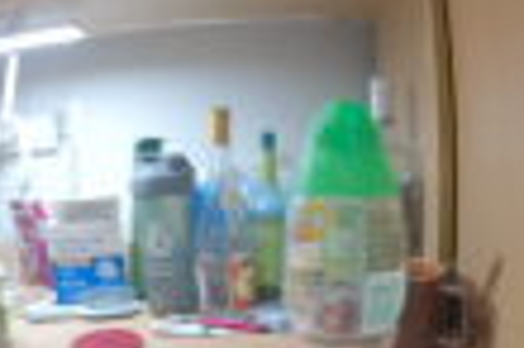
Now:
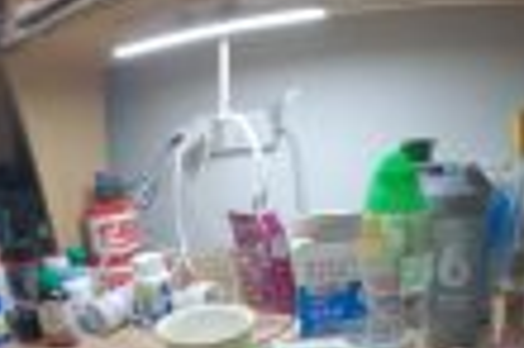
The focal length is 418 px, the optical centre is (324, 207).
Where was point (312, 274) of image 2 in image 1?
[60, 249]
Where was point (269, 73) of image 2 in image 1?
[57, 83]
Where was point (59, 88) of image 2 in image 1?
out of view
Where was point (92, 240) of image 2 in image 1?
out of view
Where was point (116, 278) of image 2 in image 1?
out of view
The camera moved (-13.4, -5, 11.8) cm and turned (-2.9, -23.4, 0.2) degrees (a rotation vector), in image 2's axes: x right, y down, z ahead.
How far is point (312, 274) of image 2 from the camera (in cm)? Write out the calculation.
In image 1: (60, 249)
Lens distortion: too large to triangulate
Estimated depth: about 52.4 cm
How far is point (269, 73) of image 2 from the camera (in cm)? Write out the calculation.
In image 1: (57, 83)
Lens distortion: too large to triangulate
Estimated depth: about 76.6 cm
